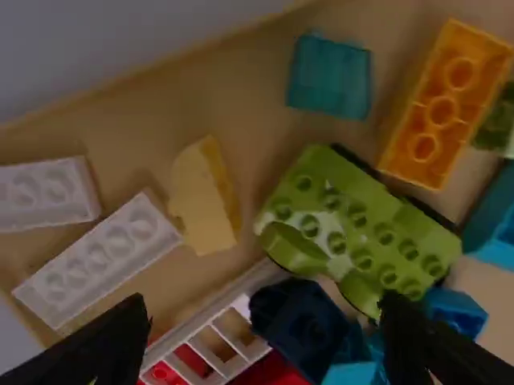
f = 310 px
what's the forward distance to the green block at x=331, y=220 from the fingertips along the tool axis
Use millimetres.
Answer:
52 mm forward.
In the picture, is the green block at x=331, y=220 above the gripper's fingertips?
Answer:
Yes.
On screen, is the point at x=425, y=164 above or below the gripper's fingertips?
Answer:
Above.
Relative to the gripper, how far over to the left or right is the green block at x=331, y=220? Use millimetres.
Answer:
30 mm to the right.
